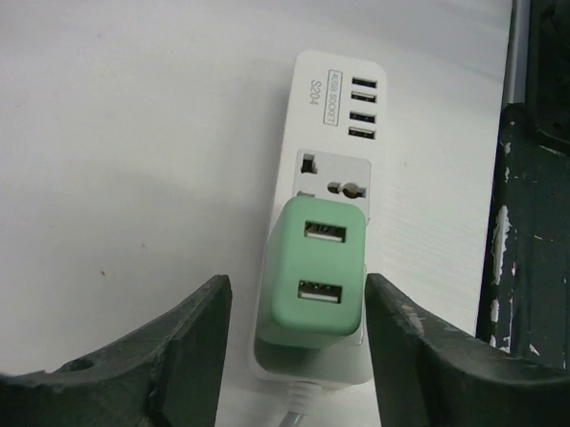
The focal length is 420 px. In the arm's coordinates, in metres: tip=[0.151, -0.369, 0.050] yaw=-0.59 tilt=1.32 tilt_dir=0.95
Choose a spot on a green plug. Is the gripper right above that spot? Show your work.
Green plug: at (312, 291)
Spot straight below the gripper: (298, 282)
Offset right in the picture ≈ -0.001 m
Offset up in the picture ≈ -0.013 m
Picture right, in the arm's axes = (cos(yaw), sin(yaw)) = (cos(-0.59), sin(-0.59)) = (0.831, -0.556)
Picture up, in the arm's axes = (-sin(yaw), cos(yaw)) = (0.556, 0.831)
Move = offset right * picture right + offset up * picture up = -0.001 * (0.831, -0.556) + (-0.013) * (0.556, 0.831) = (-0.008, -0.010) m
New position = tip + move = (0.151, -0.369) + (-0.008, -0.010) = (0.143, -0.379) m
Length of the move = sqrt((-0.008)^2 + (-0.010)^2) = 0.013 m
Lined up (within 0.02 m)? 0.013 < 0.02, so yes
